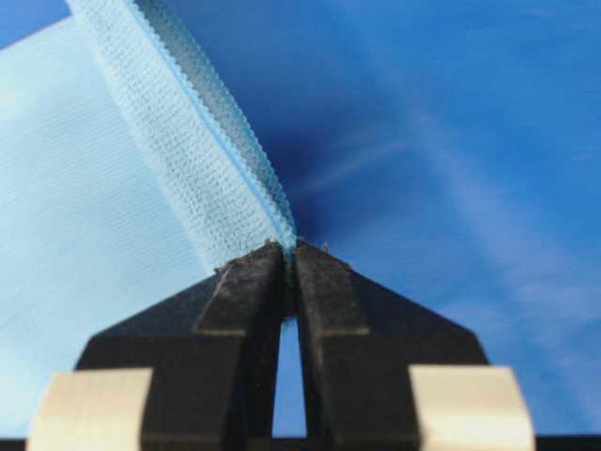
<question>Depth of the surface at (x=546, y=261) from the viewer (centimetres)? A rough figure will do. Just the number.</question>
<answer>24</answer>
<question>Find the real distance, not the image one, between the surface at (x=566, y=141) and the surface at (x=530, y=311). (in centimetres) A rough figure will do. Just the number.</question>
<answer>7</answer>
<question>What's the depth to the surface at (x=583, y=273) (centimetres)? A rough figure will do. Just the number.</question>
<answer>24</answer>
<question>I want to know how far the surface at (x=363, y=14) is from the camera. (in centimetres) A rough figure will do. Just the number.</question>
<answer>24</answer>
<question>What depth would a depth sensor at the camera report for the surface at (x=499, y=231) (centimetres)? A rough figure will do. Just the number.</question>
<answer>24</answer>
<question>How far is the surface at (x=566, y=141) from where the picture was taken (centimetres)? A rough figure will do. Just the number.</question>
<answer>24</answer>
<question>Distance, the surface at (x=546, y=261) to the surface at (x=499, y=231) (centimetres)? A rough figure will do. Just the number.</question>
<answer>2</answer>
